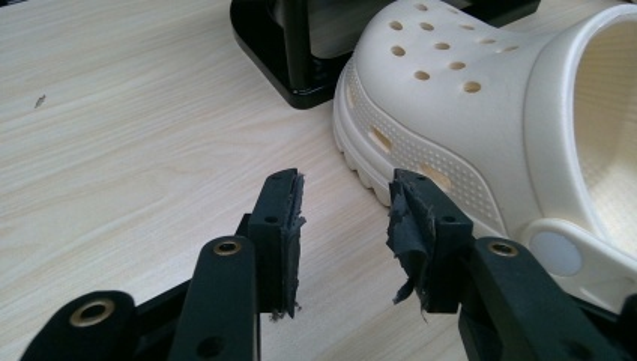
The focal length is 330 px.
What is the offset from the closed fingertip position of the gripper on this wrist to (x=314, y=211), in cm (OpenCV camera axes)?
(-1.2, 1.0, 7.6)

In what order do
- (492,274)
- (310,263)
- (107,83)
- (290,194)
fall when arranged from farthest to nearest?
(107,83)
(310,263)
(290,194)
(492,274)

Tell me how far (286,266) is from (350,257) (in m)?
0.100

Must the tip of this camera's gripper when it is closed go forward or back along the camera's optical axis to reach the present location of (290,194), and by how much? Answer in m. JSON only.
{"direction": "back", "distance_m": 0.024}

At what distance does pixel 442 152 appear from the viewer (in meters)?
0.148

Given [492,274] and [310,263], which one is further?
[310,263]

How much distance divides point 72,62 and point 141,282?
24.0 cm

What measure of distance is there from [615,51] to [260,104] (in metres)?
0.202

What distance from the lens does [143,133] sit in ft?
0.766

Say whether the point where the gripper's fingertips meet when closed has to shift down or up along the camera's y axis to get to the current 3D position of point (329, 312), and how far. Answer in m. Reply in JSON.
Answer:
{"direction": "down", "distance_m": 0.055}

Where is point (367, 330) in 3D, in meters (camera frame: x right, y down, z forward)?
(0.023, 0.069, 0.150)

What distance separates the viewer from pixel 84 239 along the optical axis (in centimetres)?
18.4

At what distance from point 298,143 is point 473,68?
115mm

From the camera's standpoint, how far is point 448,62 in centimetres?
16.2

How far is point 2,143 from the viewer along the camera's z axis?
23.3 centimetres

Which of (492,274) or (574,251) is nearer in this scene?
(492,274)

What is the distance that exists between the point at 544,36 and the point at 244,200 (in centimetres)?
17.0

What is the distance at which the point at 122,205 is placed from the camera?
0.197 meters

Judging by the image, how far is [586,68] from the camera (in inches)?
5.91

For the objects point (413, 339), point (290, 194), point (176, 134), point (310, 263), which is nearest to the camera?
point (290, 194)

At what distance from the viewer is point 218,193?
0.655 feet

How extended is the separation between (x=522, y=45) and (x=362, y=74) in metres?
0.076

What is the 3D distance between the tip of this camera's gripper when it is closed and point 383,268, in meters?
0.070

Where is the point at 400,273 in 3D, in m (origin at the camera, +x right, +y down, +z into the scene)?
(0.042, 0.047, 0.166)

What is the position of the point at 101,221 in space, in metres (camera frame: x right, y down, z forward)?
(-0.128, 0.024, 0.191)

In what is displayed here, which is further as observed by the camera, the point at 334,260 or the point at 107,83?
the point at 107,83

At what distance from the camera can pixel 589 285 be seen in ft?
0.318
